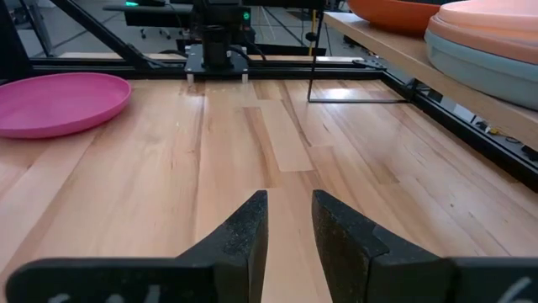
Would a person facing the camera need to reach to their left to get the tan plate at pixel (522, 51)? Yes.
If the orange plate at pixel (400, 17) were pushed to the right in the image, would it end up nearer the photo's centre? No.
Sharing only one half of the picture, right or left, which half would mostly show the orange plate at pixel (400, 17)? Right.
